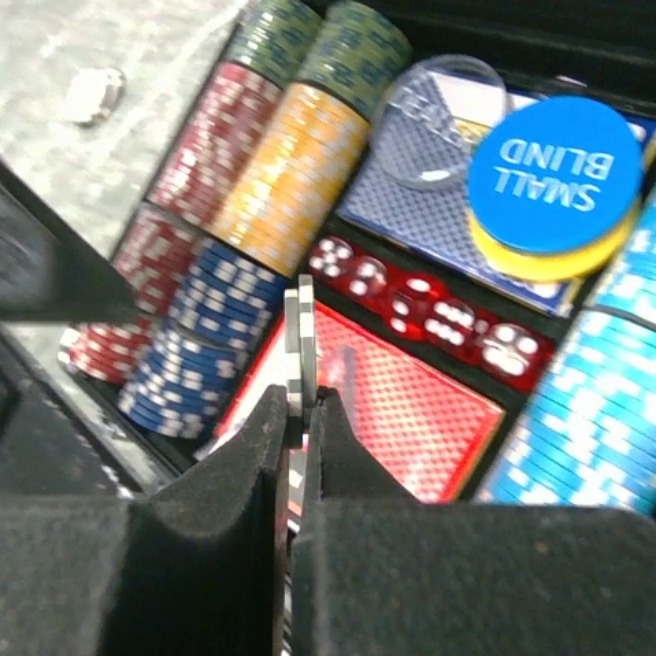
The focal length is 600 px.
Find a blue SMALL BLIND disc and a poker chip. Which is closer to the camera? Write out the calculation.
Blue SMALL BLIND disc: pixel (556, 170), depth ~ 17.6 cm
Poker chip: pixel (229, 119), depth ~ 24.6 cm
Depths: 17.6 < 24.6
Closer to the camera: blue SMALL BLIND disc
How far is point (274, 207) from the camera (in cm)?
22.4
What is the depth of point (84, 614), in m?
0.030
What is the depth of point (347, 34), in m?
0.223
